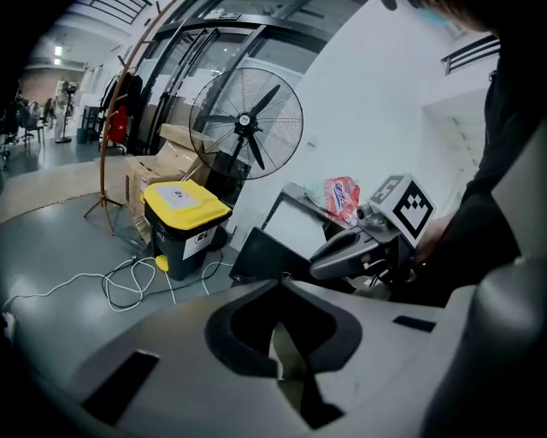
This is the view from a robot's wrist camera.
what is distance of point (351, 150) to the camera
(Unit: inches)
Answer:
38.4 in
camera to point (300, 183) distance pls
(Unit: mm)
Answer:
1139 mm
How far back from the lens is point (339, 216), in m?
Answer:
0.582 m
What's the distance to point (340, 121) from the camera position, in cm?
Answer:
89.7 cm
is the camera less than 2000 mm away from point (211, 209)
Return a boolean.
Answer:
true
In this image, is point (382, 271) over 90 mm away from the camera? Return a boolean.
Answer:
true
